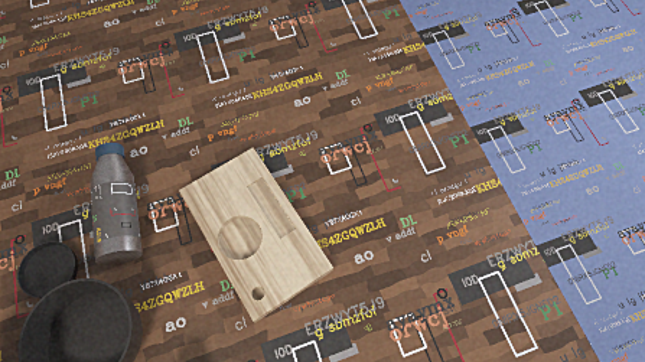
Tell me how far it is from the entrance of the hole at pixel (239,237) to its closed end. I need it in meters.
About 0.01 m
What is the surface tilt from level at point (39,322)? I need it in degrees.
About 86°
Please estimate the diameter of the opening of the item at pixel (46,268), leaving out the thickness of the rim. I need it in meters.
About 0.06 m
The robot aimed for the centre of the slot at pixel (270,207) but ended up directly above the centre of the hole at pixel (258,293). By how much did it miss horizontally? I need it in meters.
About 0.09 m
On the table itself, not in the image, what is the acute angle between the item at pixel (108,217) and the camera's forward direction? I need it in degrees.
About 16°
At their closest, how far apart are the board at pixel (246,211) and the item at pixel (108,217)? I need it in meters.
About 0.05 m
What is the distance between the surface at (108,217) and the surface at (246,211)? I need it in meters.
About 0.14 m
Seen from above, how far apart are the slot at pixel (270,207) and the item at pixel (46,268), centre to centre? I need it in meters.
About 0.24 m
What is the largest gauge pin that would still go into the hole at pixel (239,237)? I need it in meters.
About 0.05 m
